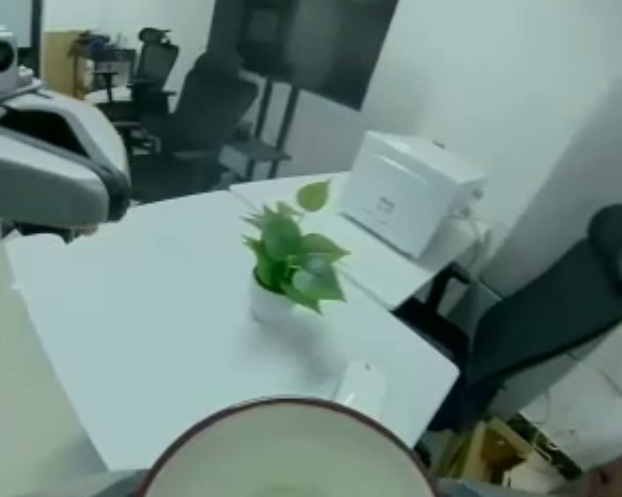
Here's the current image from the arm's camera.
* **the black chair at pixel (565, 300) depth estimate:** 69 cm.
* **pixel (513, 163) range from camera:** 143 cm.
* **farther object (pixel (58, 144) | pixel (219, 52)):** Pixel (219, 52).
